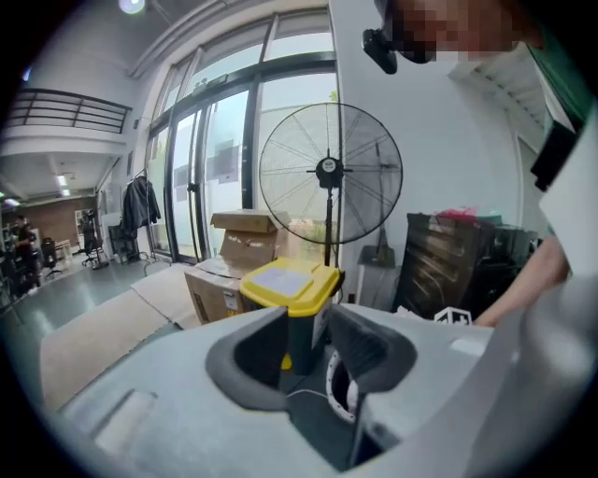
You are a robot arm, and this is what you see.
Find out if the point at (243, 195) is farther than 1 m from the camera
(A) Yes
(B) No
A
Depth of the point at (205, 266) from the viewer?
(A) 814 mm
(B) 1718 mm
A
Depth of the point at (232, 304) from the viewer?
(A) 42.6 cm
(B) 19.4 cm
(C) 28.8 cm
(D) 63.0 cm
D
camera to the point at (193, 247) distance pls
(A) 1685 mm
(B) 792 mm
A
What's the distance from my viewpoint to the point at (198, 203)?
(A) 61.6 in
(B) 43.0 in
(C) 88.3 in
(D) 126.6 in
A
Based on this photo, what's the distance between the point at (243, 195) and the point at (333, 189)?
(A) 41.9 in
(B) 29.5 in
A
